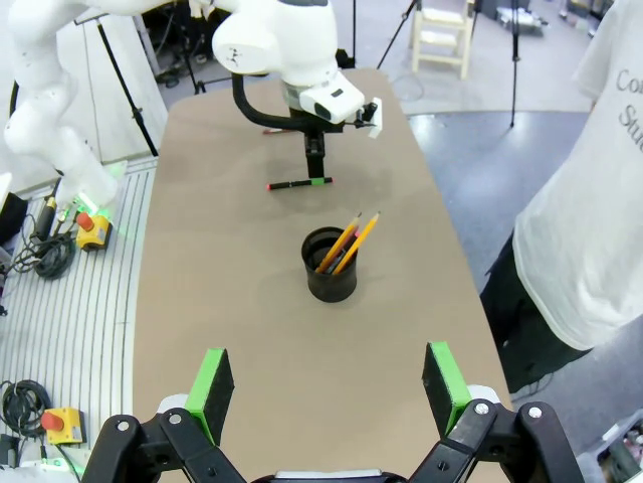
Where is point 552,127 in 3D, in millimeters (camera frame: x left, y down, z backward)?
(-1678, -891, -2173)

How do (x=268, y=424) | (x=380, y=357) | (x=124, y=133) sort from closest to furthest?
(x=268, y=424), (x=380, y=357), (x=124, y=133)

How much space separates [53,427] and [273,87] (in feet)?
3.21

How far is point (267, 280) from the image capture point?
2.037ft

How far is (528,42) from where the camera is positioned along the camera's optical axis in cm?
287.7

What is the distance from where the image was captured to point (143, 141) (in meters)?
1.95

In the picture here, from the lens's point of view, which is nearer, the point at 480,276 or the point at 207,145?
the point at 207,145

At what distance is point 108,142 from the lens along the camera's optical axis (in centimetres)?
181.3

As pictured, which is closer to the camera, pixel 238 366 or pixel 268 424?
pixel 268 424

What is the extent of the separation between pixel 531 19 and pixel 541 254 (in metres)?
3.92

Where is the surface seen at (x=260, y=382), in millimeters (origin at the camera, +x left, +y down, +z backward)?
(93, 203, -528)

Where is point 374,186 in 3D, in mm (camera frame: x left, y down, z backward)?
(-105, -126, -714)

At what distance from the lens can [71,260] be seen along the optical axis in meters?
0.84

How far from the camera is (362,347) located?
549 millimetres

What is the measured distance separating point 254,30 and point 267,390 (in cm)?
52.9

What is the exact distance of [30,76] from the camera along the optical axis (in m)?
0.54

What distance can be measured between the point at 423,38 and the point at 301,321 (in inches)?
107.51

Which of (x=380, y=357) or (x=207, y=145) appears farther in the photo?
(x=207, y=145)

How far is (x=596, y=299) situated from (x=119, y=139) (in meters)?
2.26

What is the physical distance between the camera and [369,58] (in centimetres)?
263.3

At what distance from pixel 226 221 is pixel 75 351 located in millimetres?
496

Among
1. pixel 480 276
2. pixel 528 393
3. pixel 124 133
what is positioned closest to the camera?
pixel 528 393

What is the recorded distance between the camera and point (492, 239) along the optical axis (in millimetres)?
1722
